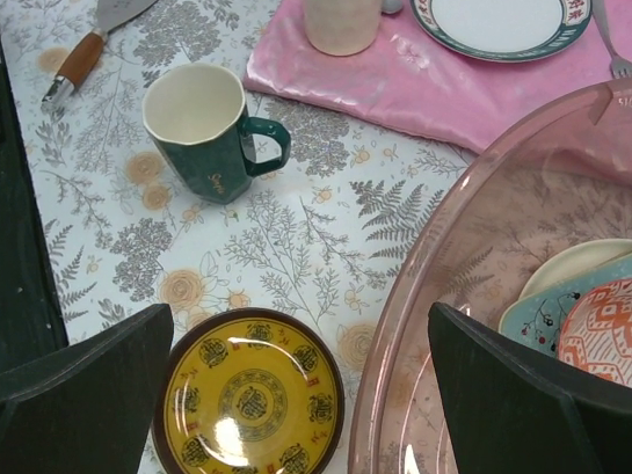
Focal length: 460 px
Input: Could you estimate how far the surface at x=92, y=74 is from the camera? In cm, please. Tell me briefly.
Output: From the viewpoint of this photo, the surface at x=92, y=74 is 53.4 centimetres away.
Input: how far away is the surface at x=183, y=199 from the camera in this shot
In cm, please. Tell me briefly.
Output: The surface at x=183, y=199 sits 45.2 centimetres from the camera.
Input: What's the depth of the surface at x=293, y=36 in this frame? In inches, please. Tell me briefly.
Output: In this image, the depth of the surface at x=293, y=36 is roughly 20.9 inches.
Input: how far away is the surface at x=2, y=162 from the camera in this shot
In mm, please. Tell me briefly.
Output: In this image, the depth of the surface at x=2, y=162 is roughly 483 millimetres.
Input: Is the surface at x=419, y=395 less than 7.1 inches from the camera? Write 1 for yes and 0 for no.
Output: 0
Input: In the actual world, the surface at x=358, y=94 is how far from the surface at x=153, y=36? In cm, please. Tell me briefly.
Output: The Euclidean distance from the surface at x=358, y=94 to the surface at x=153, y=36 measures 27.3 centimetres.
